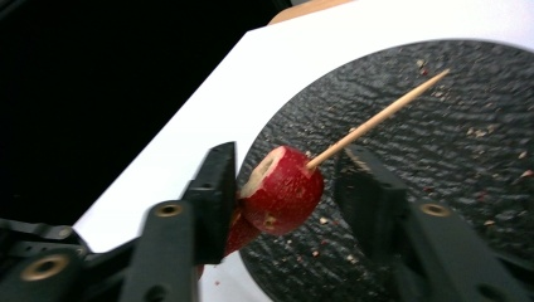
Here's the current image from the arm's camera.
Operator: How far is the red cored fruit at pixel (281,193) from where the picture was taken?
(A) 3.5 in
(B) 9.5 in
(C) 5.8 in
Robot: A
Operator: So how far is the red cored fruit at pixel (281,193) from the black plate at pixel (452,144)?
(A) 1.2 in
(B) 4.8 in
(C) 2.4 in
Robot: B
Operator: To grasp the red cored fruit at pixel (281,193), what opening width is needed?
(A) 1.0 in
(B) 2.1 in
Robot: A
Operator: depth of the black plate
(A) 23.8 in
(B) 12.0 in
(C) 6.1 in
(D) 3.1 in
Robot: C
